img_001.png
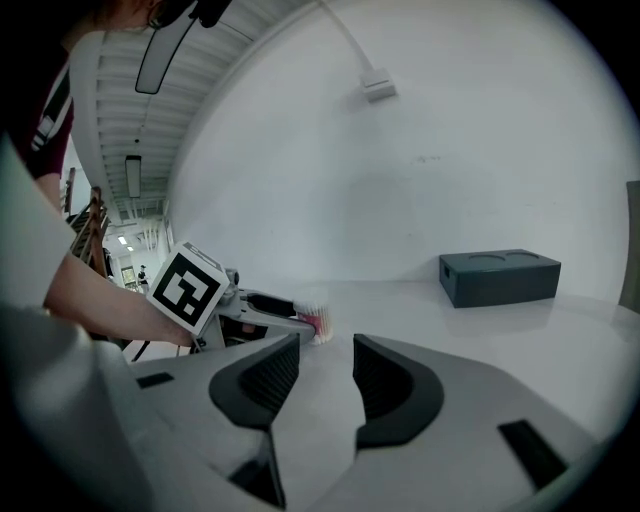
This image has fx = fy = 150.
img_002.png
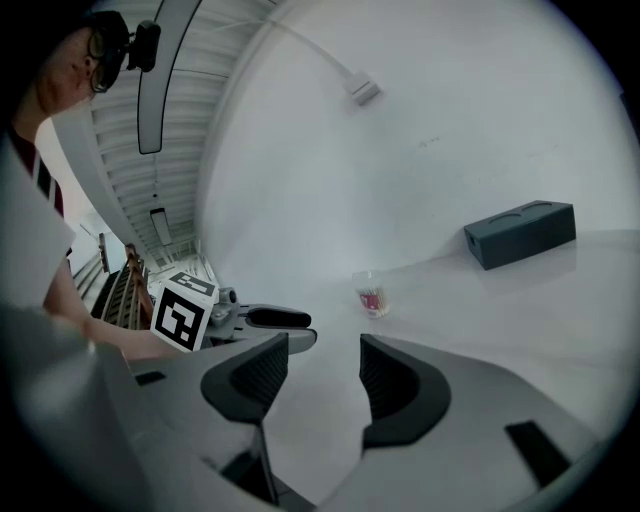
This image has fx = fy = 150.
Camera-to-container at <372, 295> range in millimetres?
Roughly 270 mm.
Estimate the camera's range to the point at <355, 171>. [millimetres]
Roughly 460 mm.
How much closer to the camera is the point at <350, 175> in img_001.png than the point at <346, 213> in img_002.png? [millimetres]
128 mm.
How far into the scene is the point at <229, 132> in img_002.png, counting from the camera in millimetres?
Roughly 822 mm.
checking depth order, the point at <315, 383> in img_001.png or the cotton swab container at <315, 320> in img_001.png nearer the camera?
The point at <315, 383> in img_001.png.
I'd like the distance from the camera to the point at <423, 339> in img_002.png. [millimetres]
Roughly 178 mm.
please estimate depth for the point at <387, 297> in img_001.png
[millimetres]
Roughly 327 mm.
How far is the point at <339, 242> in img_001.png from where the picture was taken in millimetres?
Roughly 475 mm.
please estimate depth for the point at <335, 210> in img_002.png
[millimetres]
Roughly 559 mm.
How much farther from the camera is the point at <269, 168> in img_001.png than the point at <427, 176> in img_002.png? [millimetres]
213 mm.
